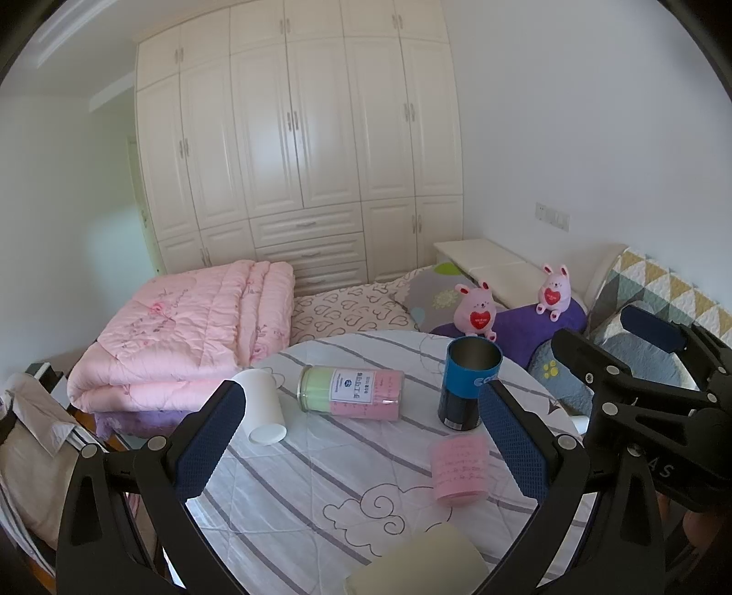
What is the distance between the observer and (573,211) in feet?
3.082

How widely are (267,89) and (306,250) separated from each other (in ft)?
3.904

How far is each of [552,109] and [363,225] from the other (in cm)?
144.9

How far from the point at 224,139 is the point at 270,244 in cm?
83.3

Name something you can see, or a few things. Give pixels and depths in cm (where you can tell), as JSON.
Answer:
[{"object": "white cup", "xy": [261, 405], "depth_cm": 31.9}, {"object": "pale cup", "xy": [421, 563]}, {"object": "pink cup", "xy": [457, 468], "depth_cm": 22.3}, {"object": "blue metal cup", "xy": [467, 384], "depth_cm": 27.7}, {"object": "labelled jar", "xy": [352, 386], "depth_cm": 33.0}]

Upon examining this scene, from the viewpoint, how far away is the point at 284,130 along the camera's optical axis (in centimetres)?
156.8

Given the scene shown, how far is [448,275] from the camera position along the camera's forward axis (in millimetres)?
1317

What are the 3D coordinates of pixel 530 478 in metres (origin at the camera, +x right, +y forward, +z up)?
(0.052, 0.061, -0.054)

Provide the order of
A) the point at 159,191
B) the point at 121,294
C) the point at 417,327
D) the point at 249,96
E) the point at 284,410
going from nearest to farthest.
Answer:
the point at 284,410 < the point at 417,327 < the point at 249,96 < the point at 159,191 < the point at 121,294

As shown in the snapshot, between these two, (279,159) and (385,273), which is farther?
(385,273)

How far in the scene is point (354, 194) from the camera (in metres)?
1.844

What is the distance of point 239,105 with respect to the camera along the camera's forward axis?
1418mm

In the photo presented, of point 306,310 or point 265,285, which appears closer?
point 265,285

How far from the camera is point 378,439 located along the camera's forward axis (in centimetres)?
32.3

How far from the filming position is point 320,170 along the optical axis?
173.4cm

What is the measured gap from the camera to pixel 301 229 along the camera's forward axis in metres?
1.893

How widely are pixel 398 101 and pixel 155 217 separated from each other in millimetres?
1929

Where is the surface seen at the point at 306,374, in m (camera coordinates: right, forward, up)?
(-0.069, 0.354, -0.095)
